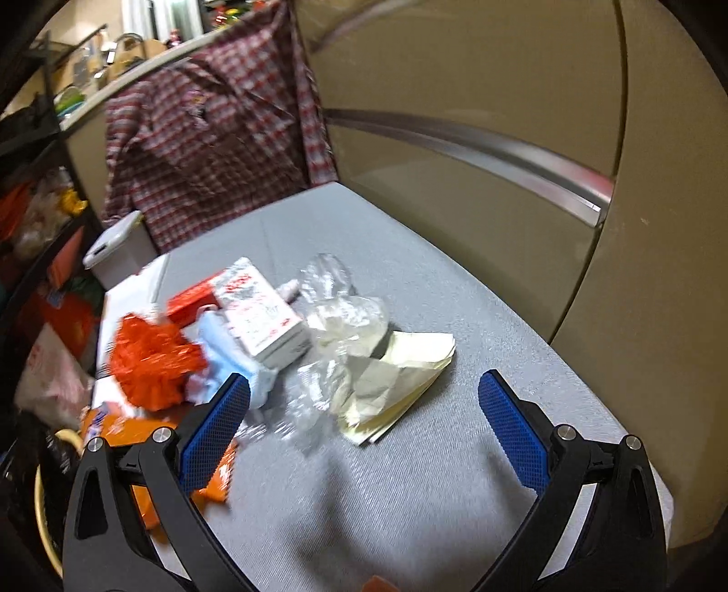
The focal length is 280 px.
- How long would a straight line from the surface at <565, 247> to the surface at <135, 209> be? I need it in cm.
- 108.8 centimetres
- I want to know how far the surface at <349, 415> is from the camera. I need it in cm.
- 16.8 centimetres
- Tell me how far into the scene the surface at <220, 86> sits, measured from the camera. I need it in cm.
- 52.1 centimetres
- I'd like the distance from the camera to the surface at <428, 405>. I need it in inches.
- 7.3 inches
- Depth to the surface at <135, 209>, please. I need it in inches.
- 26.6 inches
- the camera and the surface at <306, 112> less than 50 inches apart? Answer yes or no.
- yes
